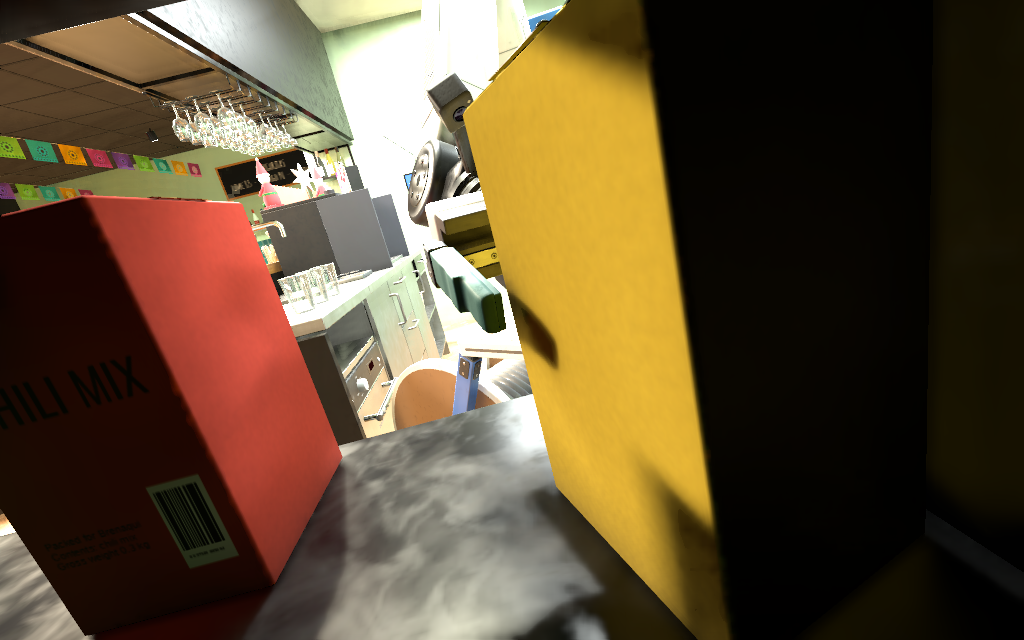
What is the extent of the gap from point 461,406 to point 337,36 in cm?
423.0

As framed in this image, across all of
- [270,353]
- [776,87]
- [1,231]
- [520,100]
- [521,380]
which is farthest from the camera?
[521,380]

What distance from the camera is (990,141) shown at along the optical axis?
12.2 cm

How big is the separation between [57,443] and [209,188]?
798.8 centimetres

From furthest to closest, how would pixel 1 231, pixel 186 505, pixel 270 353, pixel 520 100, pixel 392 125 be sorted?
1. pixel 392 125
2. pixel 270 353
3. pixel 186 505
4. pixel 1 231
5. pixel 520 100

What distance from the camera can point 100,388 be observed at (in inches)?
7.35

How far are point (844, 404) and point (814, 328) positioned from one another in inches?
1.21

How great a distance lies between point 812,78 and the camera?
10.3 cm

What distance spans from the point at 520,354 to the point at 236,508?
540mm

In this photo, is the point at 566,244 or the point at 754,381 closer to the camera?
the point at 754,381

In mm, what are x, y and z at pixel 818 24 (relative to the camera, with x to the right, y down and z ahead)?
(73, -70, 101)

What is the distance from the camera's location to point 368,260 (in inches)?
81.93

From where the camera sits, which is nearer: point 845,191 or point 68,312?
point 845,191

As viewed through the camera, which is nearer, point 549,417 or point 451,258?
point 549,417

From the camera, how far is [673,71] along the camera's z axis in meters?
0.088

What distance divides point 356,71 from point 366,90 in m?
0.173

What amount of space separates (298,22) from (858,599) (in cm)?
420.2

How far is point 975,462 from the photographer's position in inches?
5.86

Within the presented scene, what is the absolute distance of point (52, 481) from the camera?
19.5cm

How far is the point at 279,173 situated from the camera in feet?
21.440

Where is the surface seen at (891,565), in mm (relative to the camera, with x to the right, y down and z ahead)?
(138, 89, 155)

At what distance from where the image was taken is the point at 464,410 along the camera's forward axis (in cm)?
89.2

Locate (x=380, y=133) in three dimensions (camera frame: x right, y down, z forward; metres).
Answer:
(-1.238, -1.756, 4.011)
